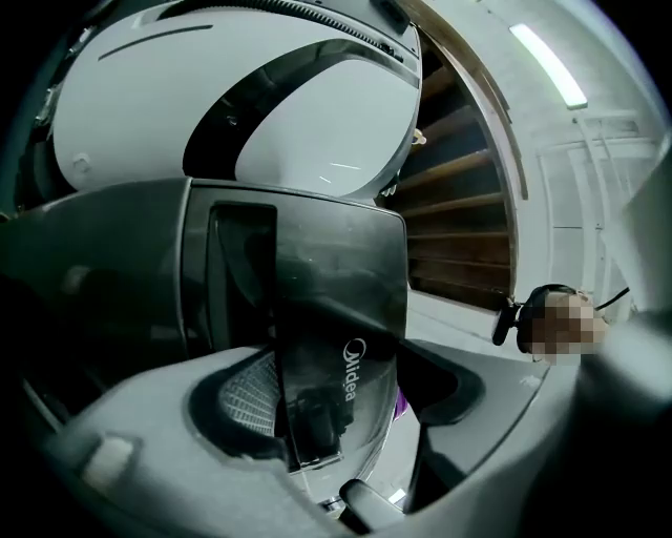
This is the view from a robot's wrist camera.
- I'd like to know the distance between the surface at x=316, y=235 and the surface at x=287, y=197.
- about 2.6 cm
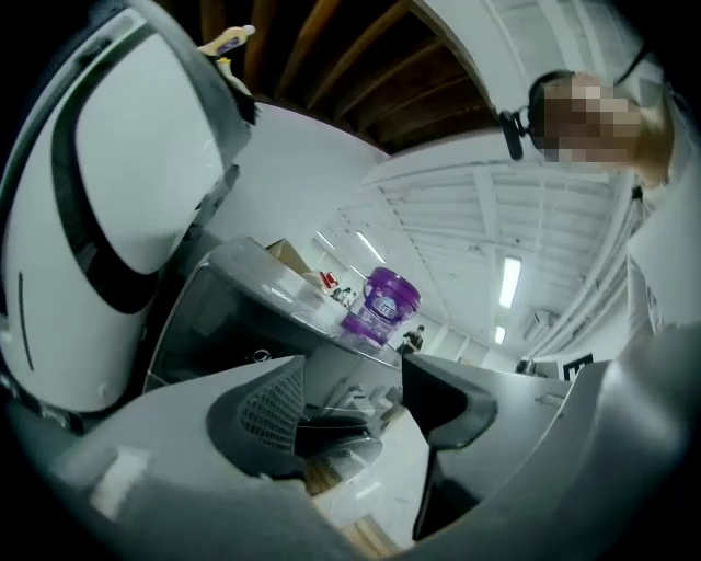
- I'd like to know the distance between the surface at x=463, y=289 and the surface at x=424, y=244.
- about 135.3 cm
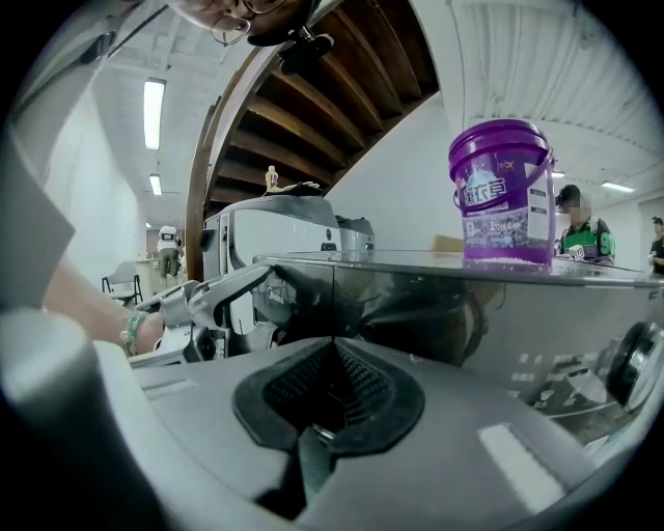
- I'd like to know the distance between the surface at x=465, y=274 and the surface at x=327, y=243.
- about 60.5 cm
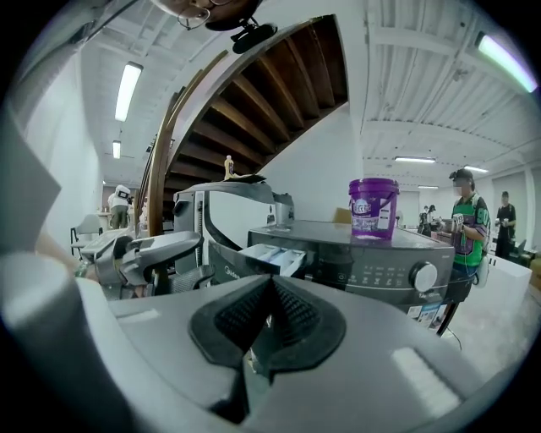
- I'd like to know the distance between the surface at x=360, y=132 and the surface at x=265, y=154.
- about 177.2 cm
